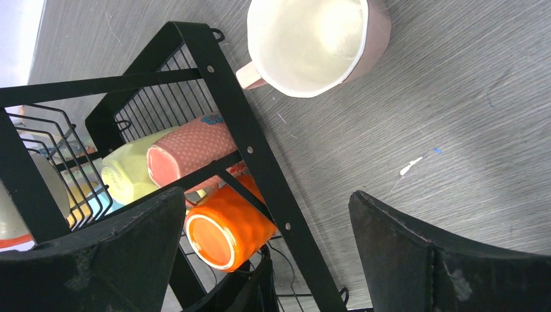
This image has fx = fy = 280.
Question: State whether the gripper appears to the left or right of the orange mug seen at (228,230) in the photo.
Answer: right

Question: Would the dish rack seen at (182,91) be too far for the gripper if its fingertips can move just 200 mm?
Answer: yep

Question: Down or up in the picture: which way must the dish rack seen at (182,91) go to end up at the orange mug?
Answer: down

